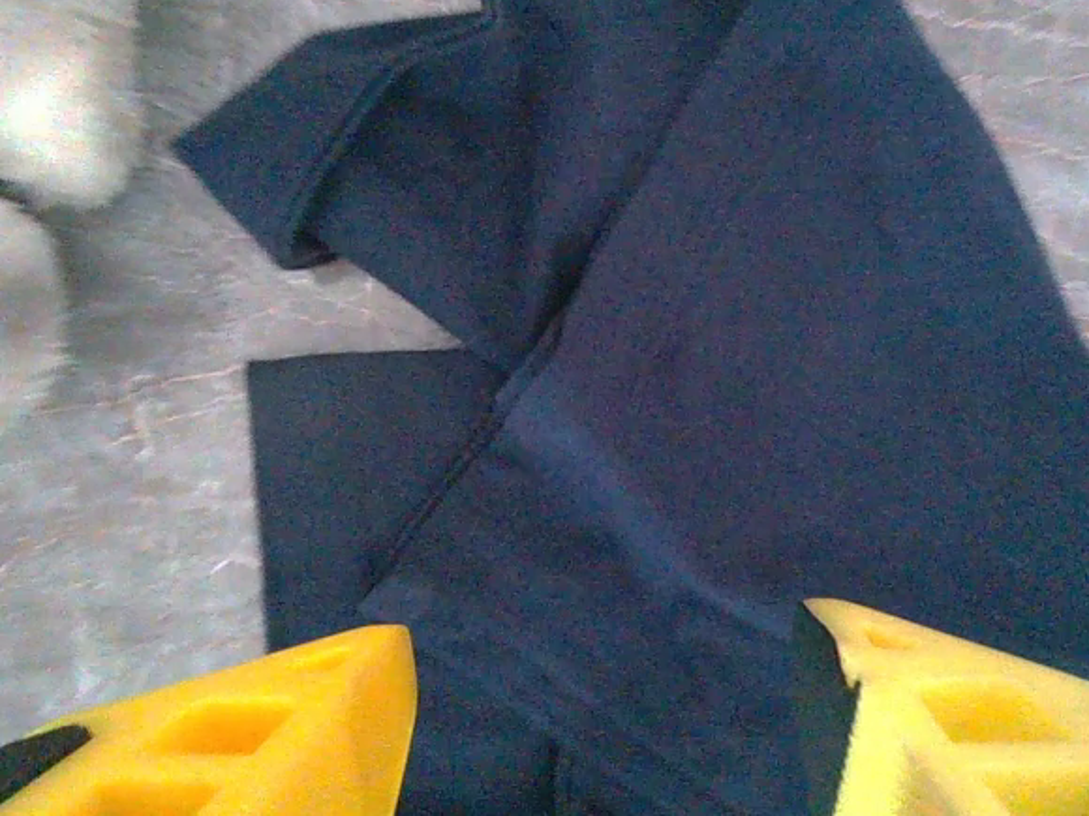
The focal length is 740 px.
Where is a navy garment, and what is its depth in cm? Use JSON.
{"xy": [751, 329], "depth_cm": 21.0}
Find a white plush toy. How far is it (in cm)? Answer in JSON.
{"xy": [59, 66], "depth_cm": 15.9}
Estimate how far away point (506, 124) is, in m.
0.199
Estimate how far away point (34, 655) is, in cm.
19.4
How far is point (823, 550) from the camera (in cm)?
21.4
